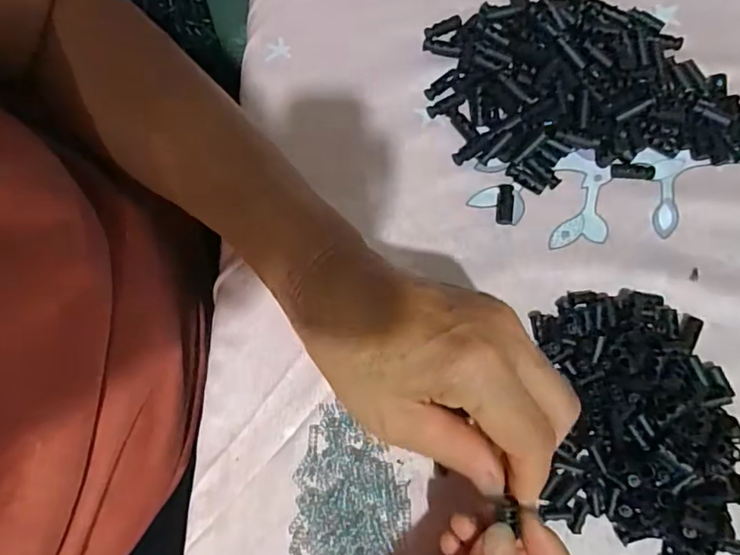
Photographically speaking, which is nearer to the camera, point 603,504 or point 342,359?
point 342,359

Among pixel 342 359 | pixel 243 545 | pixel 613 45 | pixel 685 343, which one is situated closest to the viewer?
pixel 342 359

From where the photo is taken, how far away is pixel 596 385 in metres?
0.305

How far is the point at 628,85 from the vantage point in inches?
13.69

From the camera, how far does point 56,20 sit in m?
0.241

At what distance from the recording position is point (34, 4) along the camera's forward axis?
23.3 cm

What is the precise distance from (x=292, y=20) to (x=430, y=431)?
11.18 inches

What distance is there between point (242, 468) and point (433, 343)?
0.149m

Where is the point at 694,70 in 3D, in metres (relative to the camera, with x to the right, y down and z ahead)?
(0.214, -0.137, 0.363)

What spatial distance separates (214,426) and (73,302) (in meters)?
0.106

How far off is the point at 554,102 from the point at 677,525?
253 millimetres

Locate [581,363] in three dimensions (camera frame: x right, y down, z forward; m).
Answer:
(0.119, 0.049, 0.307)

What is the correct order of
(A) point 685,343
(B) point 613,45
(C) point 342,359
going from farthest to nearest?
(B) point 613,45
(A) point 685,343
(C) point 342,359

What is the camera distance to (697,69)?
0.364 meters

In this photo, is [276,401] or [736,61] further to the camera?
[736,61]

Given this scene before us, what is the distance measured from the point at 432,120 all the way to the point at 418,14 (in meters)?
0.077

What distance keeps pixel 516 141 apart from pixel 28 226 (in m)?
0.272

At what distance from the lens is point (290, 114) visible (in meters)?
0.343

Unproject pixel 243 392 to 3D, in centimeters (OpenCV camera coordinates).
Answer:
(-7.3, 6.6, 30.1)

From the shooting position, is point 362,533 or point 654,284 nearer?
point 362,533

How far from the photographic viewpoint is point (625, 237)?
340 millimetres

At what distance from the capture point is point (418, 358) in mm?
211

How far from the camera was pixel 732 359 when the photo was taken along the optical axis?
12.73 inches
